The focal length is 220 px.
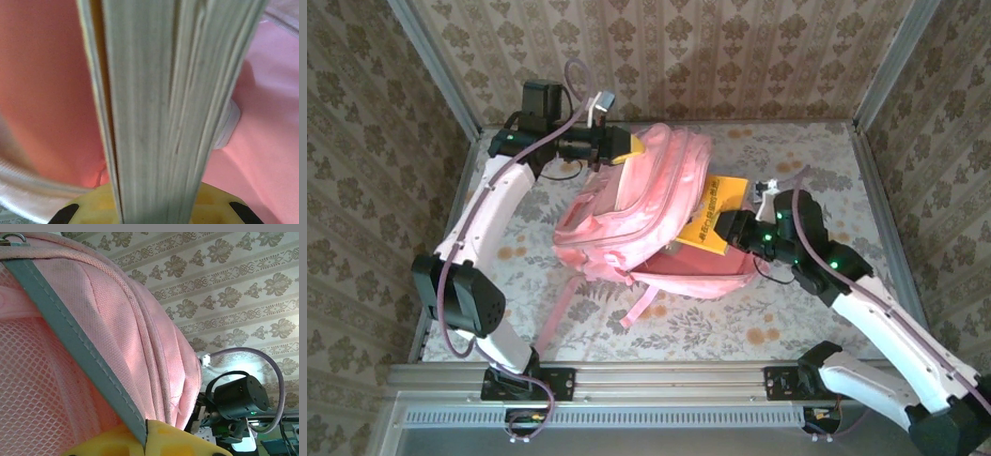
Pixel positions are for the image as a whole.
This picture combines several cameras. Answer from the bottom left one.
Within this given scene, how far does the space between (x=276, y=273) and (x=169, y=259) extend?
0.317 m

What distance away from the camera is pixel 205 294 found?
704mm

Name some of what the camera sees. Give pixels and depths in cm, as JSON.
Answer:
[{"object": "grey trim strip", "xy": [73, 345], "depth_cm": 7.8}]

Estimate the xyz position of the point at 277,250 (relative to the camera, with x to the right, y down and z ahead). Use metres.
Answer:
(0.356, -0.260, 0.616)

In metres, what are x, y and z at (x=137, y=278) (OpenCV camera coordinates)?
(-0.041, -0.219, 0.728)

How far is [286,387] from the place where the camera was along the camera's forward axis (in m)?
0.765

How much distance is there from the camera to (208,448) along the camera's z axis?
6.6 cm

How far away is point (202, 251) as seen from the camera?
25.85 inches

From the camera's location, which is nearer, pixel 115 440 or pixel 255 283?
pixel 115 440

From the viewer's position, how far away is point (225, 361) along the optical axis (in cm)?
77.8

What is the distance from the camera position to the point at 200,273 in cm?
68.2

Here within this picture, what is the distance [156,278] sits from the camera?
28.16 inches

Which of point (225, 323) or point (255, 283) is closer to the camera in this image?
point (255, 283)

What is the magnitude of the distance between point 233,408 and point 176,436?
0.934 feet

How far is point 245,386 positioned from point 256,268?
46.9 cm

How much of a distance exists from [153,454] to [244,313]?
0.718 metres

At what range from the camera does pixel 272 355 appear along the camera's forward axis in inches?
28.85

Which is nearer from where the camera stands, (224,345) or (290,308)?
(290,308)
